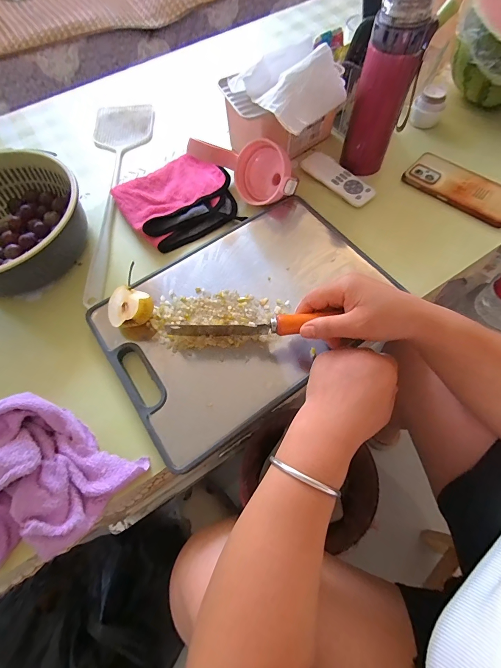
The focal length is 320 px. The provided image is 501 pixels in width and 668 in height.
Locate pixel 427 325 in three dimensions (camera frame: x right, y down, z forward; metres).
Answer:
(0.166, -0.008, 0.297)

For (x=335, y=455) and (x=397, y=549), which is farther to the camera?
(x=397, y=549)

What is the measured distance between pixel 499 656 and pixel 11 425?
43.2 centimetres

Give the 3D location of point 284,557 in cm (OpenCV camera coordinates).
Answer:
(2.5, 16.9, 23.9)

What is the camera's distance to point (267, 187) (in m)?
0.492

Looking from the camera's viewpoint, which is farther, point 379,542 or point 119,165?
point 379,542

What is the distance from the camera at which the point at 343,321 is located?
305mm

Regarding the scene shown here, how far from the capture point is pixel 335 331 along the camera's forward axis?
0.309 meters

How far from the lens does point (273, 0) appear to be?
44.65 inches

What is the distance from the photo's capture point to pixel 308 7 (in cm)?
75.1

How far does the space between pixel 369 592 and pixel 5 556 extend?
375mm

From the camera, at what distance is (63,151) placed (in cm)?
62.0

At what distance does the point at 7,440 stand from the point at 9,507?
0.065 metres

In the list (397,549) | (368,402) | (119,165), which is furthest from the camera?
(397,549)

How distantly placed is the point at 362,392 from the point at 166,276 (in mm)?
294

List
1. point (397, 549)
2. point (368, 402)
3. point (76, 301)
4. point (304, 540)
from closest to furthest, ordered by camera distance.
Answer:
point (304, 540), point (368, 402), point (76, 301), point (397, 549)

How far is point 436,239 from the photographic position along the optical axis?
1.560 ft

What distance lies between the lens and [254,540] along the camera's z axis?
0.811ft

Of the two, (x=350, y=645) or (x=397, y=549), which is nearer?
(x=350, y=645)

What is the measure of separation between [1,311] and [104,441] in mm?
241

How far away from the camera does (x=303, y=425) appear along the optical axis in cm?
28.2

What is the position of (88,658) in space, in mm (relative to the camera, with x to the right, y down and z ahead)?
(-256, 513, 500)

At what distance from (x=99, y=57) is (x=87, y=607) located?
1362 millimetres
